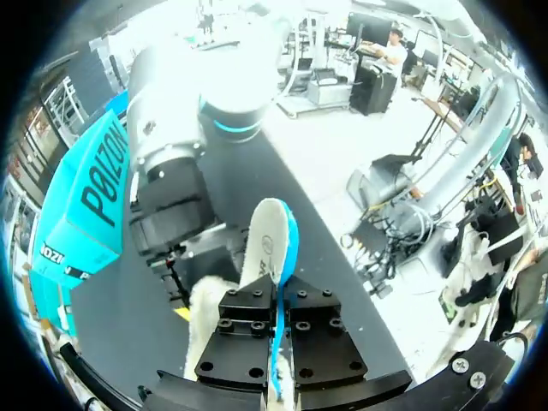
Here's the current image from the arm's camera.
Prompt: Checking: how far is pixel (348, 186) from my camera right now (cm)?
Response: Pixel (348, 186) lies at roughly 98.2 centimetres from the camera.

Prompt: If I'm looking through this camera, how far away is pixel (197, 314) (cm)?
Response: The camera sees pixel (197, 314) at a depth of 17.0 centimetres.

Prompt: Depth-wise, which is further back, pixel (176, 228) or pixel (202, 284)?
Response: In terms of distance to the camera, between pixel (176, 228) and pixel (202, 284) the larger belongs to pixel (202, 284).

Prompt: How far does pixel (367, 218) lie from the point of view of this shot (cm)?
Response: Relative to the camera, pixel (367, 218) sits at a depth of 93.2 centimetres.

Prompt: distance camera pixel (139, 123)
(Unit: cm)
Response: From the viewpoint of this photo, pixel (139, 123) is 12.6 centimetres away.

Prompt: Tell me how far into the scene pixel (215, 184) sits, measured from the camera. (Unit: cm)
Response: The estimated depth of pixel (215, 184) from the camera is 30.8 centimetres.

